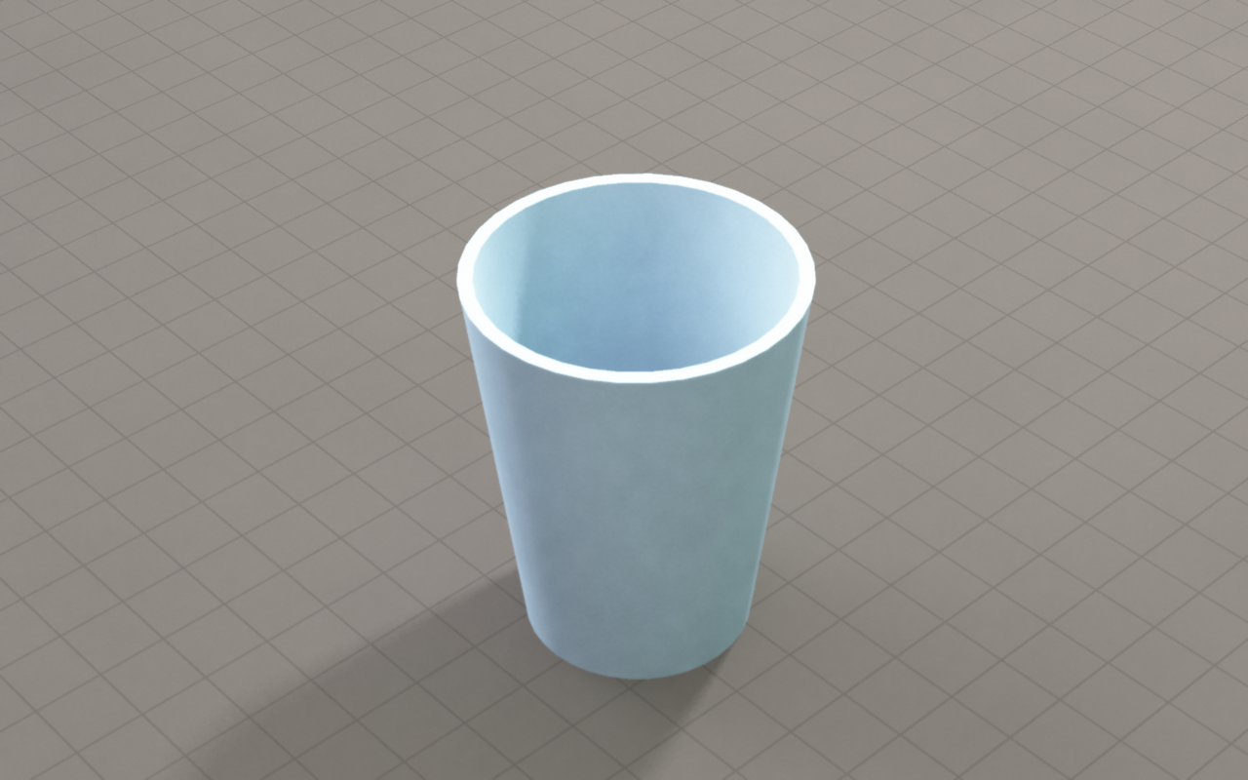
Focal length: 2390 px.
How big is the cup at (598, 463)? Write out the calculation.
Physical span ≈ 10.9 cm
Endpoints: (560, 657), (656, 175)
Span in pixels = sqrt((656 - 560)^2 + (657 - 175)^2) = 491 px
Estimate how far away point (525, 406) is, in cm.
47.8
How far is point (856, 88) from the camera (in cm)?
72.3
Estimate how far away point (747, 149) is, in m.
0.696
